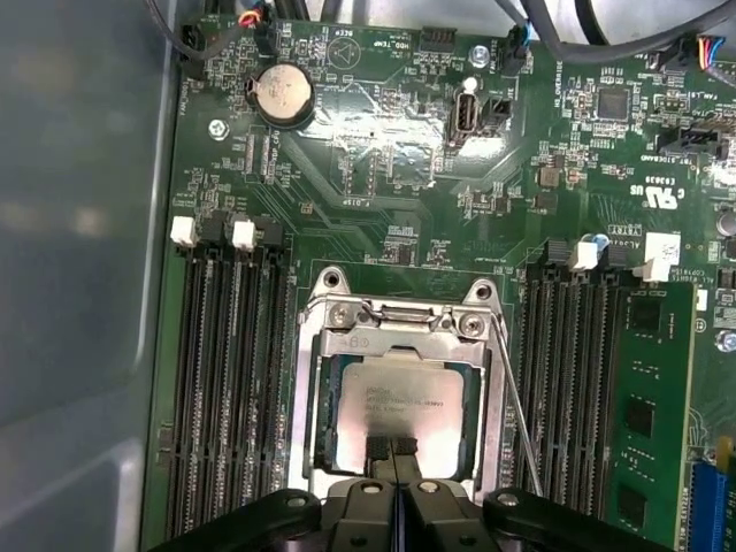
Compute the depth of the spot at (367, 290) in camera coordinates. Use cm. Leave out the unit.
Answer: 16.8
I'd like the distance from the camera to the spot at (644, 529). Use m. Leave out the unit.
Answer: 0.145
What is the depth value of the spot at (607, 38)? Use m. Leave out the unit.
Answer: 0.183
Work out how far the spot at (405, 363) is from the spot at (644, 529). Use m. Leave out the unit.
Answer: 0.092
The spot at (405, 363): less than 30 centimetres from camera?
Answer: Yep.
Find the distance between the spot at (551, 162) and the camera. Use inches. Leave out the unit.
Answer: 6.7
